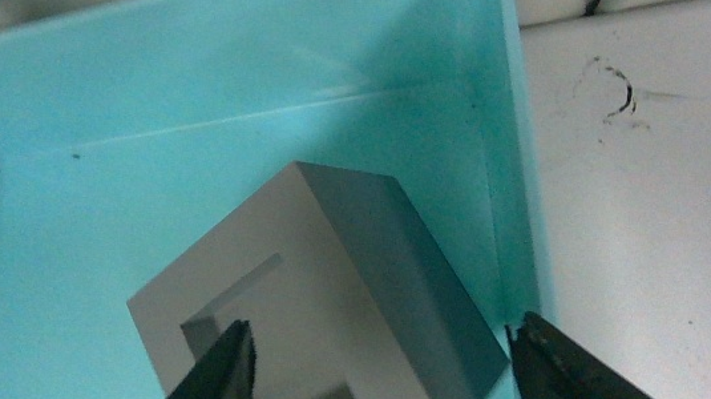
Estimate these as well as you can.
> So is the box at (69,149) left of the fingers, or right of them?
Left
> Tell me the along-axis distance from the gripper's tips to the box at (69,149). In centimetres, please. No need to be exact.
22 cm
